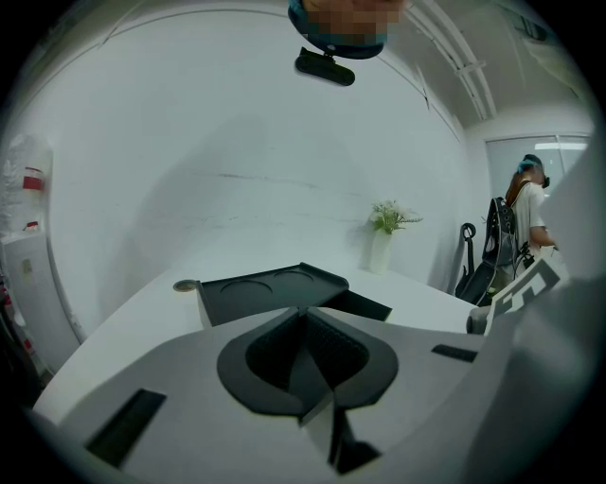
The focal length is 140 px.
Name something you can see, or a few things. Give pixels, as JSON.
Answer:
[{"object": "person", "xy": [530, 202]}]

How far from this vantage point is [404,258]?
2.325ft

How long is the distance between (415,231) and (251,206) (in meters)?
0.87

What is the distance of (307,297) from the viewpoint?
0.709ft

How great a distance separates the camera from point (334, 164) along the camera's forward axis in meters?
0.47

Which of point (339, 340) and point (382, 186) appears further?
point (382, 186)

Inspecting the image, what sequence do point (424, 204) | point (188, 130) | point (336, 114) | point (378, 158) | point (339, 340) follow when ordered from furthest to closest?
point (424, 204) → point (378, 158) → point (336, 114) → point (188, 130) → point (339, 340)

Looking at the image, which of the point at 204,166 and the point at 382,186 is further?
the point at 382,186

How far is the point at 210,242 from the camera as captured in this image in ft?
1.27

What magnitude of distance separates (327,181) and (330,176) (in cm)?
2.5

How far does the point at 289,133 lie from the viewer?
40.4cm

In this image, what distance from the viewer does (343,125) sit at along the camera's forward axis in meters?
0.46

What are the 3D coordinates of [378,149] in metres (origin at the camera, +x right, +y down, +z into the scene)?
(0.342, -0.417, 0.533)

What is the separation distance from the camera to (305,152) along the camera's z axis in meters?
0.43

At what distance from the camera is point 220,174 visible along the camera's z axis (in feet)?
1.18

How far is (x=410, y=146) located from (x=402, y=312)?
873 millimetres

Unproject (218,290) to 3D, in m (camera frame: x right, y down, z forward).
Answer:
(-0.128, 0.074, 0.194)

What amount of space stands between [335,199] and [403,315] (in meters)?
0.42
